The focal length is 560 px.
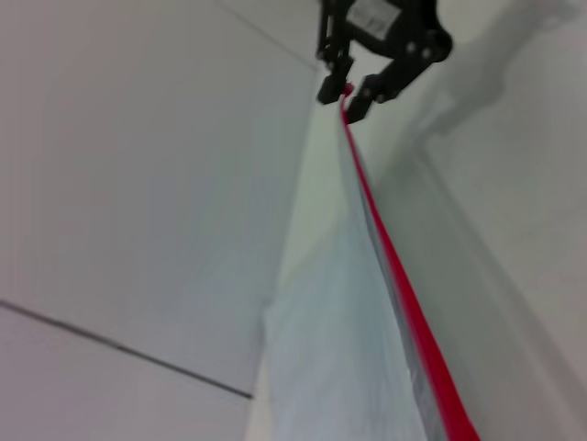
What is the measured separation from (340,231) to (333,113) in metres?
0.170

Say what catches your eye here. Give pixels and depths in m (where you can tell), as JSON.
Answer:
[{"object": "zipper", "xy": [404, 286]}, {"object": "bag", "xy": [330, 349], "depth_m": 0.383}]

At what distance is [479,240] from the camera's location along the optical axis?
305mm

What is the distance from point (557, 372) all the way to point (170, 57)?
404mm

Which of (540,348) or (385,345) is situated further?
(385,345)

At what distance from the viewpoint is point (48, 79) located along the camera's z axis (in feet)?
1.386

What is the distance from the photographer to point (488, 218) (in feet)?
1.008

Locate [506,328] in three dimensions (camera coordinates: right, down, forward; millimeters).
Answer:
(102, 49, 262)

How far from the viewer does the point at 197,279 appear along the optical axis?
0.451 m

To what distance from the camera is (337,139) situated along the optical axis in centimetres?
53.4

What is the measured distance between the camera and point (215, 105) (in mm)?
518

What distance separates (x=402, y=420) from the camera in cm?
29.0

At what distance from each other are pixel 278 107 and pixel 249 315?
22.3cm

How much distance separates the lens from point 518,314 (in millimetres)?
259

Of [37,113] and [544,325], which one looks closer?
[544,325]

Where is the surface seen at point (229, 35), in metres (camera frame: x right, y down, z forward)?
(-0.057, -0.186, 0.558)

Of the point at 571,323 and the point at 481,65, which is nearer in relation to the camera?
the point at 571,323

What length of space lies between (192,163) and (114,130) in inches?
2.74
